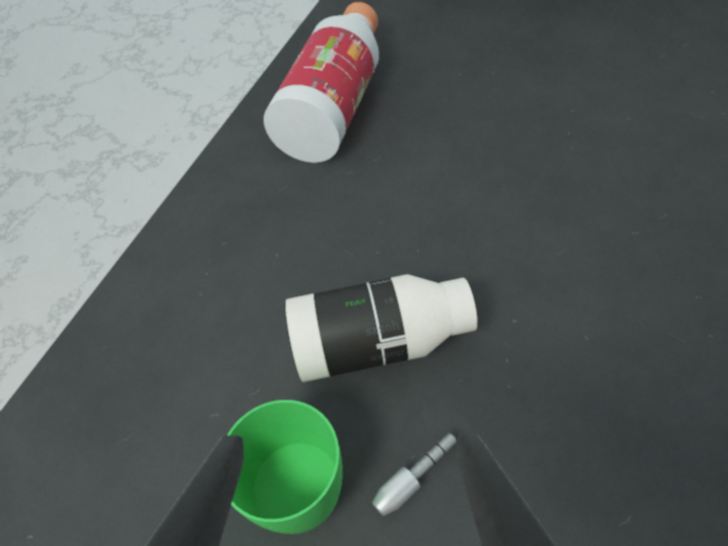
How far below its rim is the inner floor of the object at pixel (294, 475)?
4.3 cm.

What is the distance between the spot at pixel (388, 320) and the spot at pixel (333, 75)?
20.4 cm.

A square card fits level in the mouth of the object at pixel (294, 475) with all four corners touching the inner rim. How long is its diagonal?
5.2 cm.

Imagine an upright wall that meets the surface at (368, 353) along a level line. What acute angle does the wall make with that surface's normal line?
71 deg.

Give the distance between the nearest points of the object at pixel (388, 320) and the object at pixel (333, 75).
13.1 cm.

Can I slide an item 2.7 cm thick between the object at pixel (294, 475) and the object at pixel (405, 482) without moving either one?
No.

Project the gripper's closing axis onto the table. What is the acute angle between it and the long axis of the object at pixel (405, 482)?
40 deg.

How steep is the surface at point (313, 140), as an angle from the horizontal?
90 deg.

